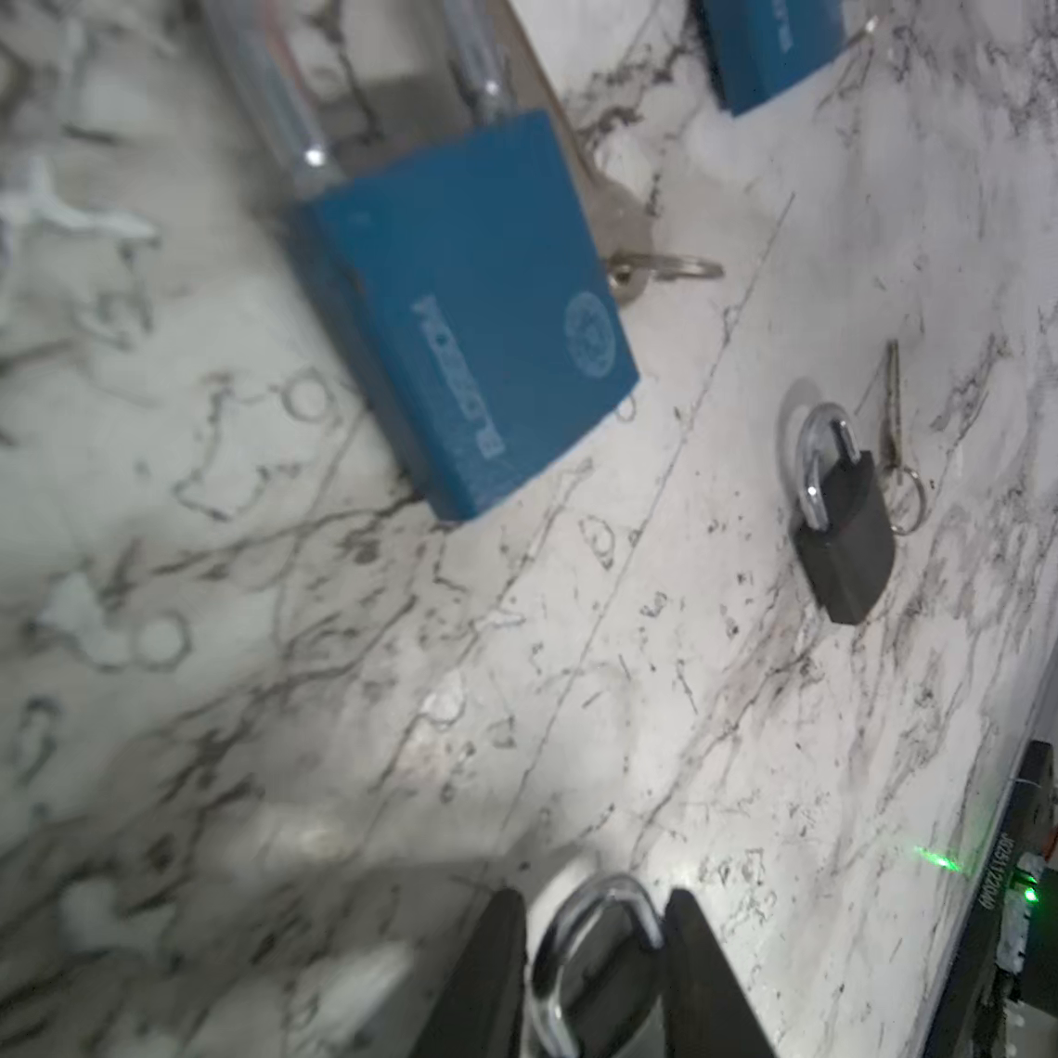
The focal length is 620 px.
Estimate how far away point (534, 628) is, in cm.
9.8
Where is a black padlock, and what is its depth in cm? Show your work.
Position in the image: (844, 539)
Opposite edges: (812, 410), (863, 617)
Span in pixels = sqrt((863 - 812)**2 + (617 - 410)**2) = 213 px
Physical span ~ 5.0 cm
Distance = focal length * physical span / span in pixels = 620 * 5.0 / 213 = 14.6 cm
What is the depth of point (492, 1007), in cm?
6.9
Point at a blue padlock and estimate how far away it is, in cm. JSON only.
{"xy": [447, 261], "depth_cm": 6.7}
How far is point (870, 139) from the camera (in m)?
0.166
